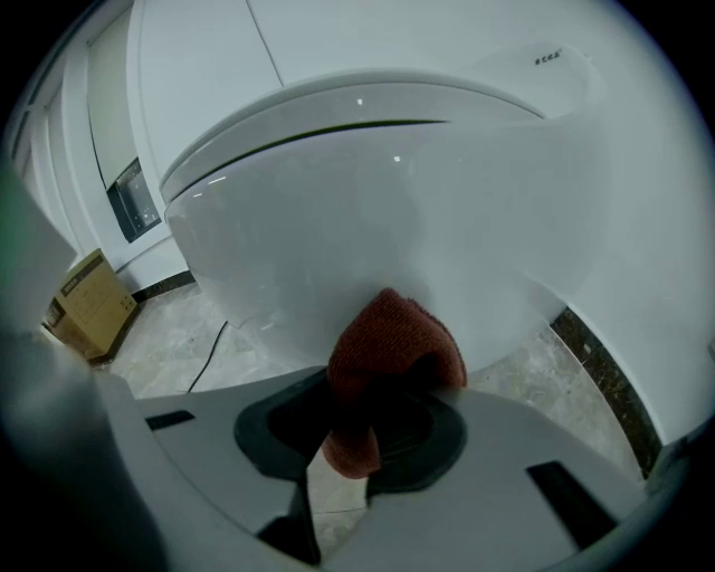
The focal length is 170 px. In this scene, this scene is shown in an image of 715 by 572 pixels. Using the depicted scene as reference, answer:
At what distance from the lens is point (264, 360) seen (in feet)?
1.380

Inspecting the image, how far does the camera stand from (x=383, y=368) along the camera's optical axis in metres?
0.078

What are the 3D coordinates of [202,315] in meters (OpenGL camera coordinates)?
(-0.691, -0.144, -0.600)

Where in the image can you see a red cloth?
(389, 342)

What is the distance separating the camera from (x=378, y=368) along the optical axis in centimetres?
7.9

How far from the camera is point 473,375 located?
313 millimetres

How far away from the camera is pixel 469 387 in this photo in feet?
0.972

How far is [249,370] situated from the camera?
398 mm

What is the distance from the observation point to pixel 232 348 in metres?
0.459

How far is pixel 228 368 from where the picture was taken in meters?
0.403
